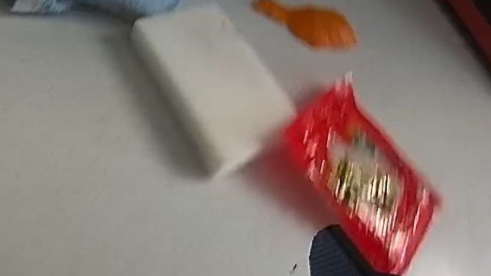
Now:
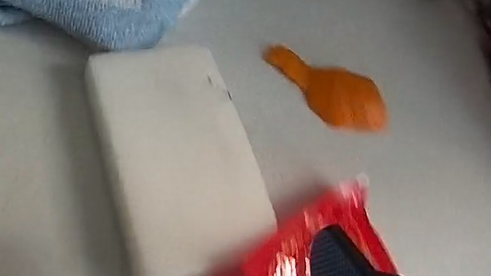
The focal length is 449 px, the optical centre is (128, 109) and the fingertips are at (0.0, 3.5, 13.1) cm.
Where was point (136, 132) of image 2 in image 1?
[184, 67]
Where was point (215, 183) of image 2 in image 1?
[249, 93]
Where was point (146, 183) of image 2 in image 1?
[201, 98]
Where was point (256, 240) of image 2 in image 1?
[289, 126]
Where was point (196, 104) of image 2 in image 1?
[219, 42]
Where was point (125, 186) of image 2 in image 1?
[187, 102]
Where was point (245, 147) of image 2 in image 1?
[261, 67]
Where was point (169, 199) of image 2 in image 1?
[220, 110]
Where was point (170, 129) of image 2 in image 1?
[206, 60]
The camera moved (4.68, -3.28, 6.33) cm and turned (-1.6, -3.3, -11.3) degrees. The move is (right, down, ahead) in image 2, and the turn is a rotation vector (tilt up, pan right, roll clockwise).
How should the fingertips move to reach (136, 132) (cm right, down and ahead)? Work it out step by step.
Match in image 1: (184, 67)
Lens distortion: small
Without the rotation = (184, 67) rotated by (1.6, 3.3, 11.3) degrees = (219, 68)
Disparity in x = 219 - 136 = 83 px
Pixels from centre = 219 - 128 = 91 px
Depth = (focal length * move right - pixels from centre * move ahead) / disparity = (449 * 4.68 - 91 * 6.33) / 83 = (2101.32 - 576.03) / 83 = 1525.29 / 83 = 18.4 cm
Right of the camera = (x - centre x) * depth / focal length = (136 - 128) * 18.4 / 449 = 0.3 cm
Down from the camera = (y - centre y) * depth / focal length = (132 - 109) * 18.4 / 449 = 0.9 cm
Offset = (right, down, depth) - fingertips = (0.3, 0.9, 18.4) - (0.0, 3.5, 13.1) = (0.3, -2.6, 5.3) cm
Is that point where the fingertips would close? no
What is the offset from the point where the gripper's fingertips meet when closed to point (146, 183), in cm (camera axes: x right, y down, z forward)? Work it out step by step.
Match in image 1: (201, 98)
Lens distortion: small
Without the rotation = (201, 98) rotated by (1.6, 3.3, 11.3) degrees = (230, 103)
Disparity in x = 230 - 146 = 84 px
Pixels from centre = 230 - 128 = 102 px
Depth = (focal length * move right - pixels from centre * move ahead) / disparity = (449 * 4.68 - 102 * 6.33) / 84 = (2101.32 - 645.66) / 84 = 1455.66 / 84 = 17.3 cm
Right of the camera = (x - centre x) * depth / focal length = (146 - 128) * 17.3 / 449 = 0.7 cm
Down from the camera = (y - centre y) * depth / focal length = (183 - 109) * 17.3 / 449 = 2.9 cm
Offset = (right, down, depth) - fingertips = (0.7, 2.9, 17.3) - (0.0, 3.5, 13.1) = (0.7, -0.6, 4.2) cm
Is that point where the fingertips would close? no
